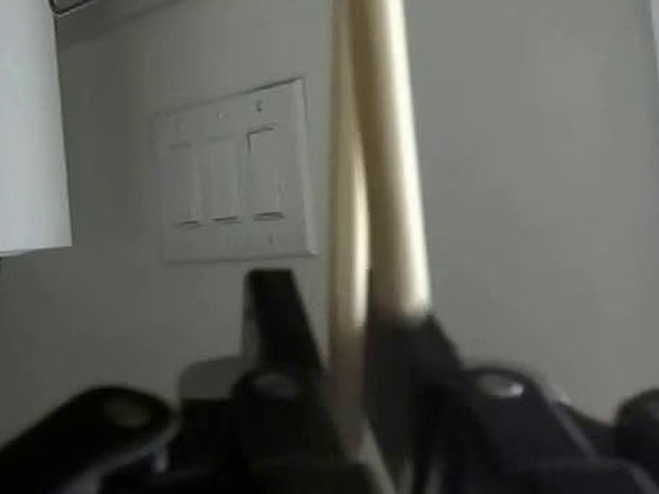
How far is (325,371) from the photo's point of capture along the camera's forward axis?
13.4 centimetres

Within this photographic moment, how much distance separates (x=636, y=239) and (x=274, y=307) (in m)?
0.462

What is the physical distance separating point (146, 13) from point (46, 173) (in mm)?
211

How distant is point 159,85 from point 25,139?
0.187 metres

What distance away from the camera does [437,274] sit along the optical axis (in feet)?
2.205

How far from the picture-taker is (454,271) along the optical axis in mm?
661

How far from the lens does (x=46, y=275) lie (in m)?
0.975

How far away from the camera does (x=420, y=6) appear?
26.16 inches

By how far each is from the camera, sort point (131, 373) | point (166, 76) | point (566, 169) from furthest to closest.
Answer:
point (131, 373) → point (166, 76) → point (566, 169)

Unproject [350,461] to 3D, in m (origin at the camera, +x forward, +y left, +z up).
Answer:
(0.106, -0.002, -0.021)

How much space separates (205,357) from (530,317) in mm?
288

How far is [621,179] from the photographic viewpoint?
0.588 metres

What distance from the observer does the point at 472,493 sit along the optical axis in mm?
120

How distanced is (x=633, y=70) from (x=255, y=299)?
0.463 meters

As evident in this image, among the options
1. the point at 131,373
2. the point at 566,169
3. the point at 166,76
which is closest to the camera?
the point at 566,169

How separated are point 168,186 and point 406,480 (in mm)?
717

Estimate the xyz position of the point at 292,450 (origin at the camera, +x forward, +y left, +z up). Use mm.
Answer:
(107, 4, -20)

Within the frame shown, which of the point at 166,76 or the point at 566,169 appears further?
the point at 166,76

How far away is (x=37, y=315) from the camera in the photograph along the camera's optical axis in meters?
0.987

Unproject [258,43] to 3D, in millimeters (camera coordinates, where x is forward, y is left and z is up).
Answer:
(759, 52, 147)

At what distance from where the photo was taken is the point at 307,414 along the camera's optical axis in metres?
0.120

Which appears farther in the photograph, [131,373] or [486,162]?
[131,373]
